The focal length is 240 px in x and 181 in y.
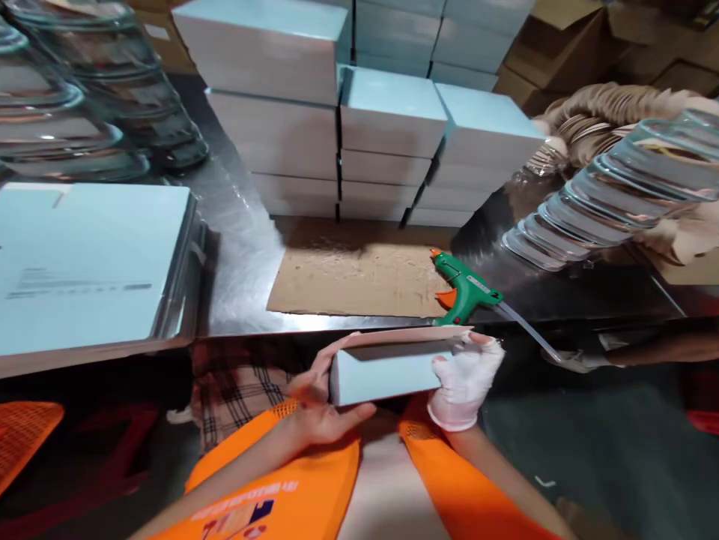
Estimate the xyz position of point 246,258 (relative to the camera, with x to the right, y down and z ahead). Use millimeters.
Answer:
(-203, -27, 468)

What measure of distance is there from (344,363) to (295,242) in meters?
0.330

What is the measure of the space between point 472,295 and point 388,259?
0.184 m

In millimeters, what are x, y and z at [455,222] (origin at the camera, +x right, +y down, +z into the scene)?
(220, -142, 517)

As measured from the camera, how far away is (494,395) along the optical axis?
109.6cm

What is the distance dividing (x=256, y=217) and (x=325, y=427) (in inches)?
19.55

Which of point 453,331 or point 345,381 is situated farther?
point 453,331

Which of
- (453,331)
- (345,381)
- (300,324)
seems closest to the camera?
(345,381)

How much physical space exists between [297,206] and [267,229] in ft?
0.283

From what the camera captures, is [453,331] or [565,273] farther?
[565,273]

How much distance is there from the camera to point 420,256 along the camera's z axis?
482 millimetres

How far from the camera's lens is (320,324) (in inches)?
15.66

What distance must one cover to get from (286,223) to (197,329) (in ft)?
0.976

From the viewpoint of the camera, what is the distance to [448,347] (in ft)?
0.940

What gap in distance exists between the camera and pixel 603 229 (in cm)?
36.3

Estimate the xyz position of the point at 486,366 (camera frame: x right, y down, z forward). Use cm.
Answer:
(14.0, 14.1, 24.3)

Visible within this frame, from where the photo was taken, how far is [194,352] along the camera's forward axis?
506 mm

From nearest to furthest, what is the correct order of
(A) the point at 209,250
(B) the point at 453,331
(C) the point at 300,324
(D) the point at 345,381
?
(D) the point at 345,381, (B) the point at 453,331, (C) the point at 300,324, (A) the point at 209,250

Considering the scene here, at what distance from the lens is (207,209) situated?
56.1cm

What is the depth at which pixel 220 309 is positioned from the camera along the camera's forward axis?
41.4 centimetres

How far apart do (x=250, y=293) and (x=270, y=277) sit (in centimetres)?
4.6

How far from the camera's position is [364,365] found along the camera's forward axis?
25.1cm

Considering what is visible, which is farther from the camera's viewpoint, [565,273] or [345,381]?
[565,273]
